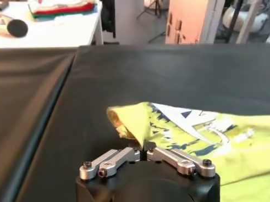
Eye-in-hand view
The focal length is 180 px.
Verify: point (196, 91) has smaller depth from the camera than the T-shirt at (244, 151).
no
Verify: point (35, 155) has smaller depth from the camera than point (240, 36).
yes
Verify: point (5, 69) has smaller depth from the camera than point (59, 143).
no
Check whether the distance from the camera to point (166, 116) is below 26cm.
no
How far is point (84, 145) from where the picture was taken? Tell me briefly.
30.9cm.
